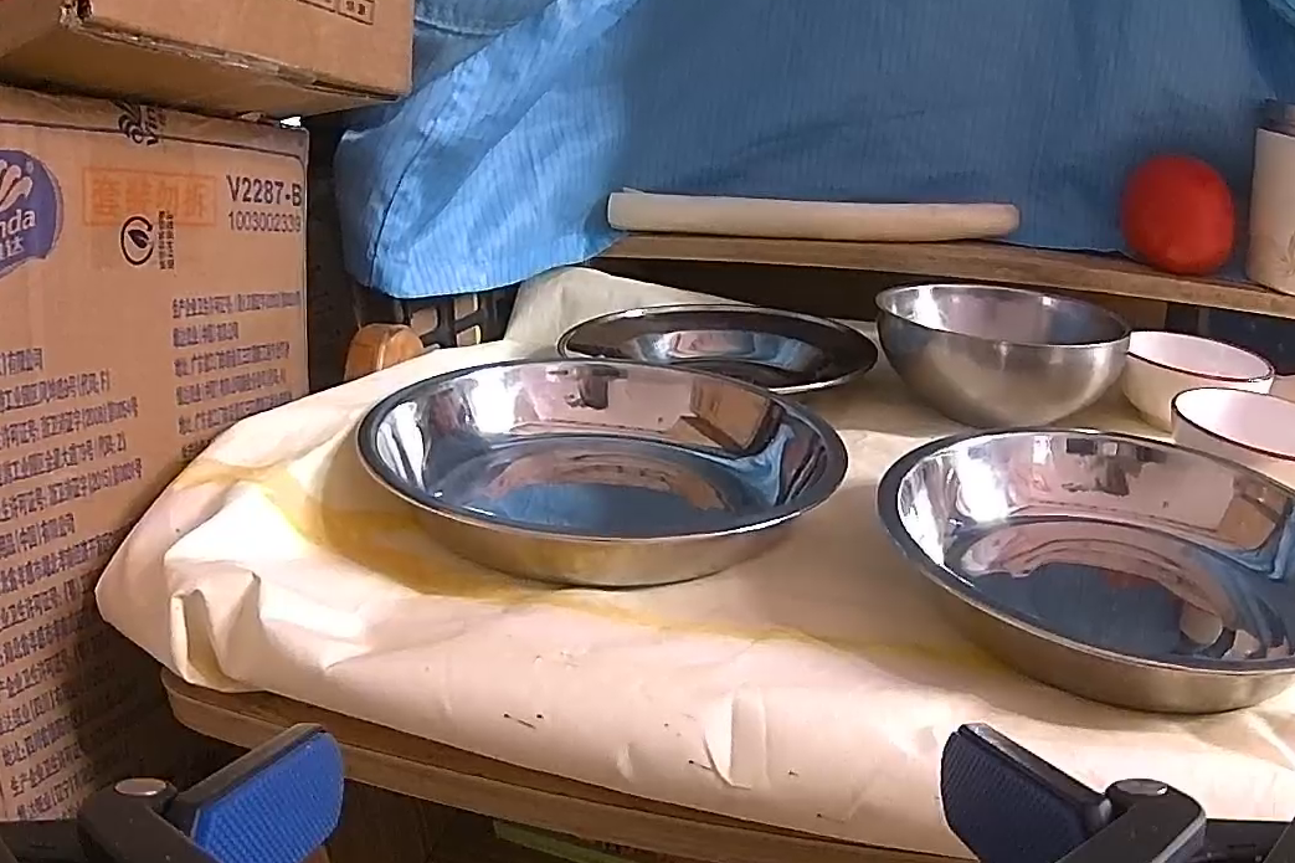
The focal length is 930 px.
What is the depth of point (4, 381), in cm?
21.4
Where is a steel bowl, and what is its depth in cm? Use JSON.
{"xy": [600, 474], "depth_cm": 33.3}
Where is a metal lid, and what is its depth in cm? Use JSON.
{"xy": [1283, 116], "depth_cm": 38.4}
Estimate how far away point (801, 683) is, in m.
0.199
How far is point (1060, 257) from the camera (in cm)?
46.7
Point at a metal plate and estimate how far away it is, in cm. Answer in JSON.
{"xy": [779, 350], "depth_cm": 49.0}
